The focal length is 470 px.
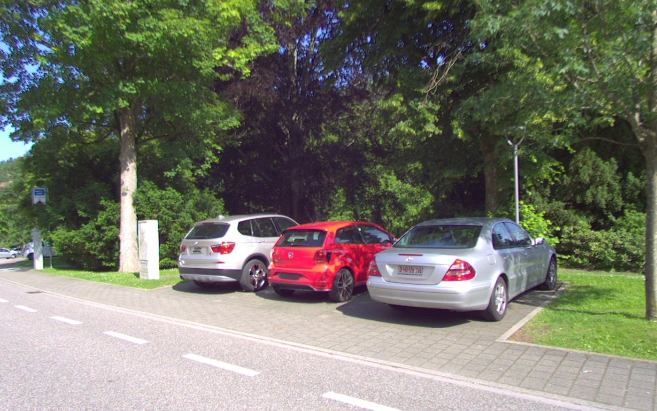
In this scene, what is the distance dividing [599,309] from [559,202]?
525 inches

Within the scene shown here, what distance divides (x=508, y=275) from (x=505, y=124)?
8.00 m

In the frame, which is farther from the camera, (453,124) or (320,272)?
(453,124)

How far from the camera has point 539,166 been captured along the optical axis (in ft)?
53.8

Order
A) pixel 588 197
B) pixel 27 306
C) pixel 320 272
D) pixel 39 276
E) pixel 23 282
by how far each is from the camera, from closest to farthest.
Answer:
pixel 320 272
pixel 27 306
pixel 23 282
pixel 39 276
pixel 588 197

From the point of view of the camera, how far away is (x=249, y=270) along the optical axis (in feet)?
32.6

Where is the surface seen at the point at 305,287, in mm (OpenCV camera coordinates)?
(-429, 1428, 8348)

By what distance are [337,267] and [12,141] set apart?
63.2ft

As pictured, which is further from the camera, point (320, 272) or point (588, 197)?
point (588, 197)

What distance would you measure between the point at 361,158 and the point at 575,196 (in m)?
12.4

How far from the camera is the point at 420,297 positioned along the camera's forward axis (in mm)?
6378

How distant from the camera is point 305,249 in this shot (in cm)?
845

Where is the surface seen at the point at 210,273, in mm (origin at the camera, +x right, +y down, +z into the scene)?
(-2488, 1386, 9633)

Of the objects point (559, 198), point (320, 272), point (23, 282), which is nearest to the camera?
point (320, 272)

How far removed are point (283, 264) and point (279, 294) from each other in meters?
0.78

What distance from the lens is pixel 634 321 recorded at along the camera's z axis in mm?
6091

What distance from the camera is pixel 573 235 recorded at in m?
16.9

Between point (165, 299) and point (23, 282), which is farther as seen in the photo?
point (23, 282)

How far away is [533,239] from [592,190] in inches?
458

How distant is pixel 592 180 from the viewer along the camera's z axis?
18286mm

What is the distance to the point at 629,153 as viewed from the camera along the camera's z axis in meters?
18.8

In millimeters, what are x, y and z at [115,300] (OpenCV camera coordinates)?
(-4700, 2035, 9948)

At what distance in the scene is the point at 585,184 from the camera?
20.3 meters
